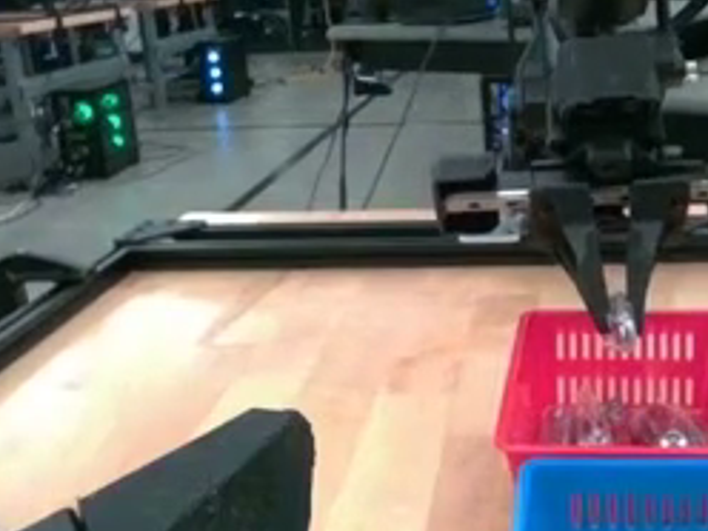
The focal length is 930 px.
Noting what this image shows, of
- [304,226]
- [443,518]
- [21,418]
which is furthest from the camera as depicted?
[304,226]

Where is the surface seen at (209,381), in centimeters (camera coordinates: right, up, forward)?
(-8.8, -7.3, 61.1)

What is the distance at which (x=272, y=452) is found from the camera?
0.09 m

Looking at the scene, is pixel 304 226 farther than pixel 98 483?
Yes

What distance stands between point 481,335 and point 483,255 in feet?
0.54

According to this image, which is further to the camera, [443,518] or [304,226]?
[304,226]

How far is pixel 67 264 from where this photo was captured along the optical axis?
2.578 ft

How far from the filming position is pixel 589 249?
0.45 m

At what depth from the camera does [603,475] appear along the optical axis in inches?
13.80

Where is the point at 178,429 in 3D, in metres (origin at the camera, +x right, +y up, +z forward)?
(-0.096, -0.093, 0.551)

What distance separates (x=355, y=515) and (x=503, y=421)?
0.309 ft

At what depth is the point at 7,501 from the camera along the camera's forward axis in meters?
0.50

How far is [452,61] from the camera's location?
1.27 meters

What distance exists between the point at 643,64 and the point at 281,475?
1.265 feet

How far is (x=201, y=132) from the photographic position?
4.66 meters

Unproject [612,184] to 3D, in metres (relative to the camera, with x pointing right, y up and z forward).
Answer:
(0.134, 0.042, 0.465)

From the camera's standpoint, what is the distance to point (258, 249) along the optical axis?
84.0 cm

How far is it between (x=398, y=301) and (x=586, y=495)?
37.0 centimetres

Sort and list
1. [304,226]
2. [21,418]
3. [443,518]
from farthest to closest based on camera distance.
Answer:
[304,226], [21,418], [443,518]

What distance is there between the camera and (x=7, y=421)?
1.933 ft

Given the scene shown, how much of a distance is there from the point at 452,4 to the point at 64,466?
94.3cm

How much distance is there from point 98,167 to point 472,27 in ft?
9.92
